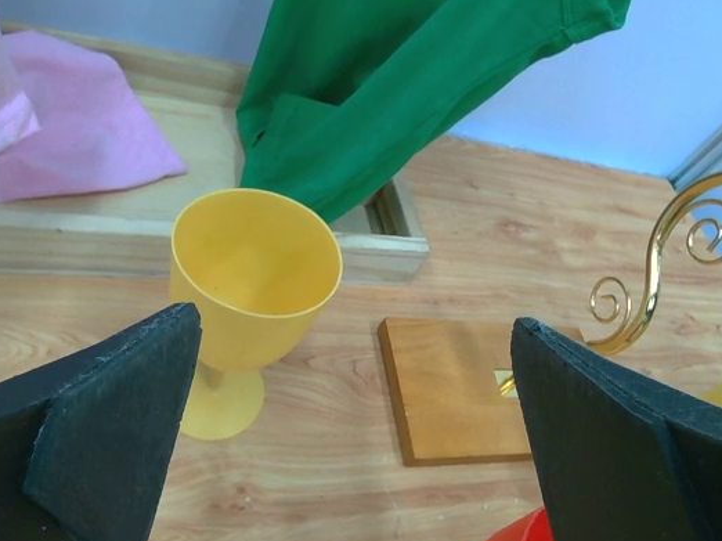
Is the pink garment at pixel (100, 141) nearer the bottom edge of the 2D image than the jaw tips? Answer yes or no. No
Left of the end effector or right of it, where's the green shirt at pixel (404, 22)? Right
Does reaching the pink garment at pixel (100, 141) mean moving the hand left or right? Left
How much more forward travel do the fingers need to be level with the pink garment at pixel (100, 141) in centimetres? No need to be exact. Roughly 29 cm
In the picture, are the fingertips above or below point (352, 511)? Above
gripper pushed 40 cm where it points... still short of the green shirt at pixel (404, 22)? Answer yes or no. No
